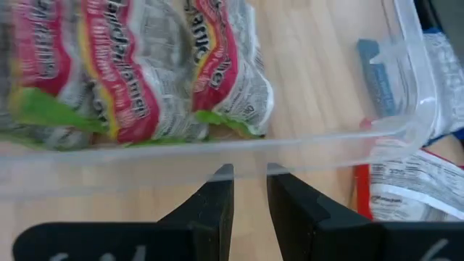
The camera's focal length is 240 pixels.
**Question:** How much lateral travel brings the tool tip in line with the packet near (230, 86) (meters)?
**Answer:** Left 0.011 m.

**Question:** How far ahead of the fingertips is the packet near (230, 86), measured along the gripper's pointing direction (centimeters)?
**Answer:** 5.5 cm.

